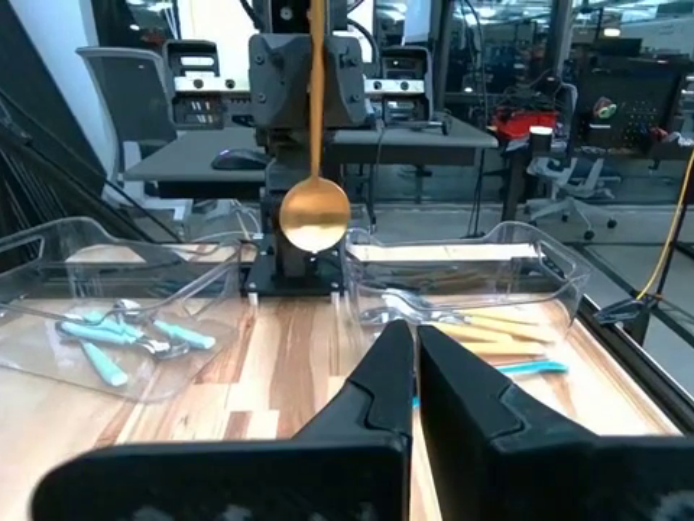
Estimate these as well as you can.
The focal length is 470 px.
Q1. So how far is the spot at pixel (197, 25) from the spot at pixel (411, 225)?
(A) 1.17 m
(B) 2.75 m
(C) 0.77 m
(D) 1.80 m
A1. D

Q2. For this image, determine the depth of the spot at pixel (197, 25).
(A) 1.77 m
(B) 6.42 m
(C) 2.72 m
(D) 4.18 m
A2. C

Q3. What is the true 3D distance from the spot at pixel (145, 162) to the spot at pixel (537, 31)?
(A) 3.09 m
(B) 1.55 m
(C) 6.18 m
(D) 12.36 m
A3. A

Q4. Please tell me the depth of the spot at pixel (625, 117) as seen from the camera.
(A) 1.31 m
(B) 2.01 m
A4. B

Q5. The spot at pixel (411, 225) or the spot at pixel (153, 264), farther from camera?
(A) the spot at pixel (411, 225)
(B) the spot at pixel (153, 264)
A5. A

Q6. how far behind the spot at pixel (145, 162), depth-wise, is the spot at pixel (537, 31)?
(A) 1.35 m
(B) 2.10 m
A6. B

